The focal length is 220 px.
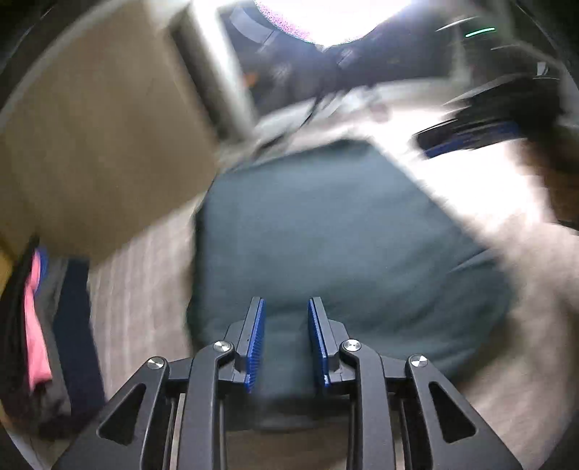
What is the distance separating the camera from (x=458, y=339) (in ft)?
0.35

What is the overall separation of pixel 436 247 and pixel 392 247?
4.2 cm

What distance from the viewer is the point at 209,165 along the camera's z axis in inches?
12.97

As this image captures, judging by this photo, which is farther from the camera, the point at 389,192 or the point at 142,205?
the point at 142,205

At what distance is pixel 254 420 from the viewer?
0.10m

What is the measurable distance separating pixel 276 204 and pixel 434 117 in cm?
48.2

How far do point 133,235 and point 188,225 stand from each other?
12.4 cm

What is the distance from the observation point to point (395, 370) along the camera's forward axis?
0.211 ft

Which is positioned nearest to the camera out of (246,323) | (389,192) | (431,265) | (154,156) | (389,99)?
(246,323)

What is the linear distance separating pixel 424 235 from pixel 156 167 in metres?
0.38

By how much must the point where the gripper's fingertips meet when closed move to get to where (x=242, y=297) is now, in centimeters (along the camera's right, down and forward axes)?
(-3.3, 0.5, 2.7)

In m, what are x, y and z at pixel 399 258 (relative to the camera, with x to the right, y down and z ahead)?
(0.086, 0.011, 0.154)

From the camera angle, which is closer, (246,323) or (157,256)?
(246,323)

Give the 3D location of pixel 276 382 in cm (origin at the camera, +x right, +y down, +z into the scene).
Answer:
(-0.6, 8.0, 10.9)

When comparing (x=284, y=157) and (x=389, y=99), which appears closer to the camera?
(x=284, y=157)

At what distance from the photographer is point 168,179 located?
1.045 ft

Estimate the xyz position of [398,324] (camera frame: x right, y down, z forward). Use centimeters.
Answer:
(7.3, 5.3, 12.6)

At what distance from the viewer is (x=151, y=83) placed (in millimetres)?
224

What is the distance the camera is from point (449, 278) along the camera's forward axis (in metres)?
0.14

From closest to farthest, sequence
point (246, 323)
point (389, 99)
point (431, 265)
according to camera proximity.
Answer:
point (246, 323), point (431, 265), point (389, 99)

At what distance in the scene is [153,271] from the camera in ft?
1.00

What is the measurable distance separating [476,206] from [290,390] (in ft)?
0.99

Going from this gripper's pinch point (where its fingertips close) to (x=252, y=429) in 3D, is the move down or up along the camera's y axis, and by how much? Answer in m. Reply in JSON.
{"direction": "down", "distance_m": 0.077}

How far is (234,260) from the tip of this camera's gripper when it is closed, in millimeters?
70

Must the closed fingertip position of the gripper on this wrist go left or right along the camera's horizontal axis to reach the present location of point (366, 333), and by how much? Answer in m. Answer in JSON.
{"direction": "right", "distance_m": 0.051}

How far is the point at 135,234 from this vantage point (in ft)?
1.14

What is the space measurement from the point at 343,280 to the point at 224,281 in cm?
9.1
